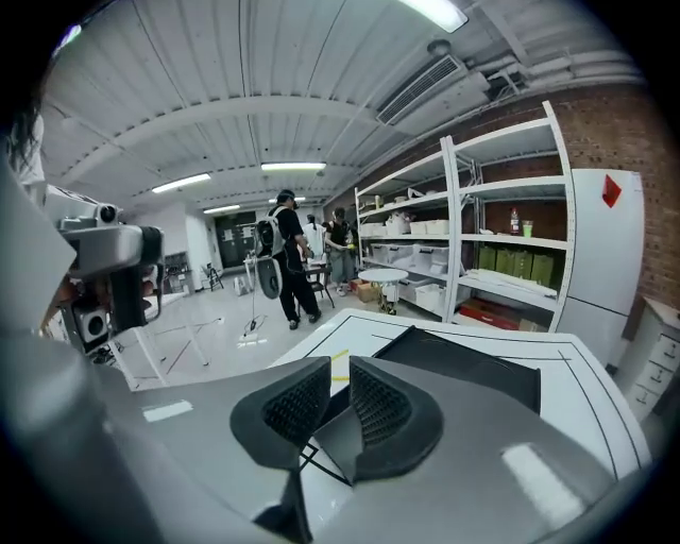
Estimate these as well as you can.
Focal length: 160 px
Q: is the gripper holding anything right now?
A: No object is clearly held between the black fingers.
Q: The box at pixel (x=469, y=367) and the spot at pixel (x=374, y=230): distance? In cm, please.
A: 250
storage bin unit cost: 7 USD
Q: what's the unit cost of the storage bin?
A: 7 USD
Q: At what distance from the camera does the box at pixel (x=469, y=367) appear? In cm, please.
A: 19
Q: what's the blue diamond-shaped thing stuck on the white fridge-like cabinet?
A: It's red, not blue.
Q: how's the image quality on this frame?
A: It's a fisheye view with dark corners, muted colours and a somewhat soft background under bright ceiling lights.
